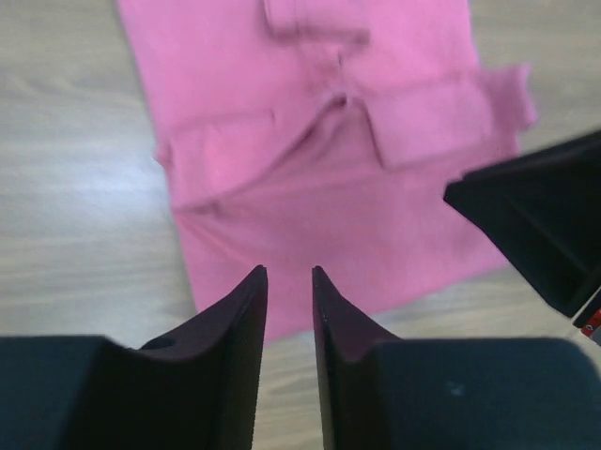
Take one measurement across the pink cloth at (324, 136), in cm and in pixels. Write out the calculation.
Physical size ≈ 26.1 cm
Opposite edges: (167, 177), (524, 85)
Apparent size = √((524 − 167)² + (177 − 85)²) = 369 px
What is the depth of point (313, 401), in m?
0.266
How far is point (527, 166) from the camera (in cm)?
14.8
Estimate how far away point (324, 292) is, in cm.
11.1
